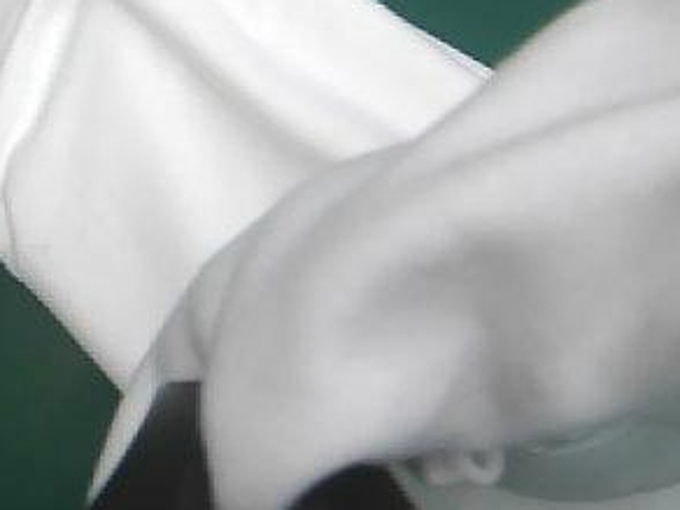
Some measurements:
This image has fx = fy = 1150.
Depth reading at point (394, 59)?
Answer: About 0.319 metres.
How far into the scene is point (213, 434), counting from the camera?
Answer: Depth: 0.104 metres.
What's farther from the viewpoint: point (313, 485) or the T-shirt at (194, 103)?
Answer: It would be the T-shirt at (194, 103).
